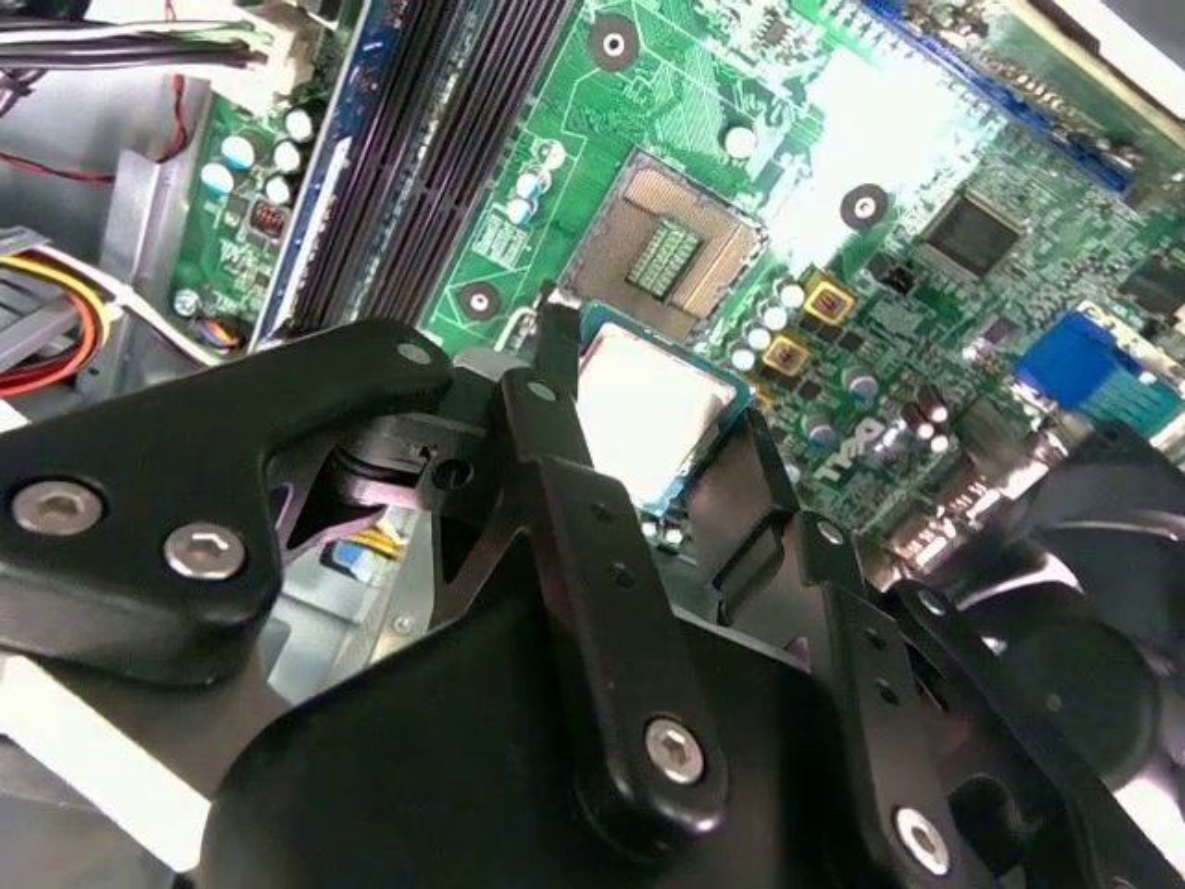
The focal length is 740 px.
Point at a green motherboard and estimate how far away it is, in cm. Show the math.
Location: (723, 162)
Edge pixels: (536, 98), (1048, 326)
Size in pixels = √((1048 - 536)² + (326 - 98)²) = 560 px
True size ≈ 15.3 cm
Distance = focal length · true size / size in pixels = 740 · 15.3 / 560 = 20.2 cm
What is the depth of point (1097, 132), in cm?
13.9
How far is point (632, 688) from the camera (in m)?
0.07
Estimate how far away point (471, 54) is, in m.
0.17
